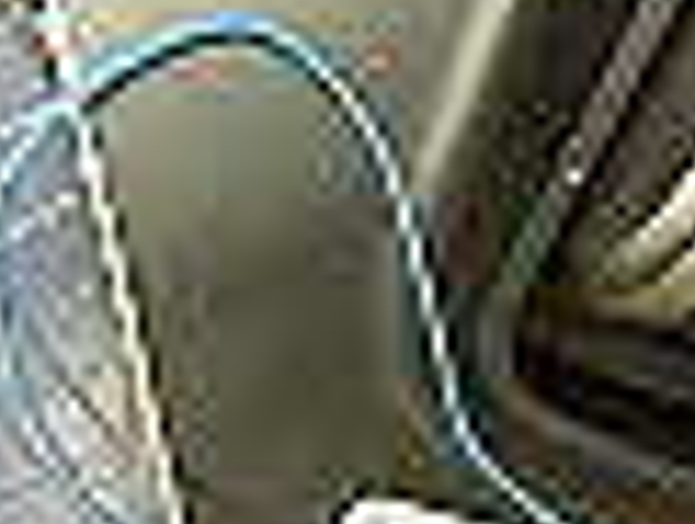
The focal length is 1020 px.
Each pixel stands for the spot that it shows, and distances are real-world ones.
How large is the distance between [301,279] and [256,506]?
0.085m

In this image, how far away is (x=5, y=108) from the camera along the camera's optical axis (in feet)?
2.008

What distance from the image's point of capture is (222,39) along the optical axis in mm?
312

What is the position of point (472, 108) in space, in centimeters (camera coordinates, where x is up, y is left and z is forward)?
(4.9, -4.1, 33.3)

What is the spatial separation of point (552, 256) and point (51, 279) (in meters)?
0.401

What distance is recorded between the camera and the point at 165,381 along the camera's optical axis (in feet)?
1.116

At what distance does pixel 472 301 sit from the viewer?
34.1 centimetres

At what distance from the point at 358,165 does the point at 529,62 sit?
0.063 m

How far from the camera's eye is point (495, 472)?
358 mm

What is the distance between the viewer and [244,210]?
32.6cm

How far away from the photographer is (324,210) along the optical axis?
0.331 m

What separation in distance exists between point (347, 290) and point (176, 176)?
65 millimetres

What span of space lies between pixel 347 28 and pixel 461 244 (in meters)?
0.078

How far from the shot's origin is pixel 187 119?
317 millimetres

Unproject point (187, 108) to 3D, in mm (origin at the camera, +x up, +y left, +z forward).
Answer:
(45, 47, 316)

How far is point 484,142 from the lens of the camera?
335 mm

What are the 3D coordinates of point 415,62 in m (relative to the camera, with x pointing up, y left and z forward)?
(0.061, -0.022, 0.325)

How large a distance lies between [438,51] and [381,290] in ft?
0.256
